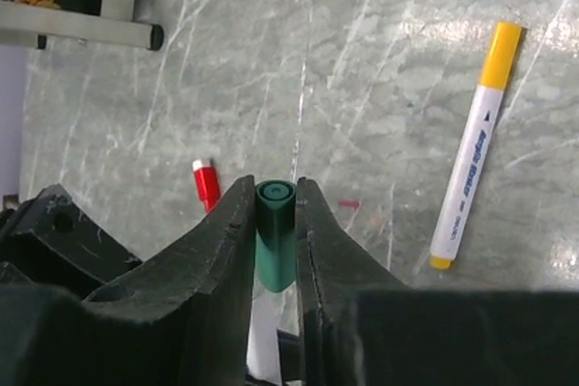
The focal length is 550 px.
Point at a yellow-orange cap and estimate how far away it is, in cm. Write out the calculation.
Location: (506, 32)
Edges: (491, 88), (509, 23)
Span in pixels = sqrt((509 - 491)**2 + (88 - 23)**2) = 67 px
Physical span ~ 3.0 cm
Depth = focal length * physical span / span in pixels = 550 * 3.0 / 67 = 24.6 cm
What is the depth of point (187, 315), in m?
0.06
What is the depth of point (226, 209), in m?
0.12
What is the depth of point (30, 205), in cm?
19.8
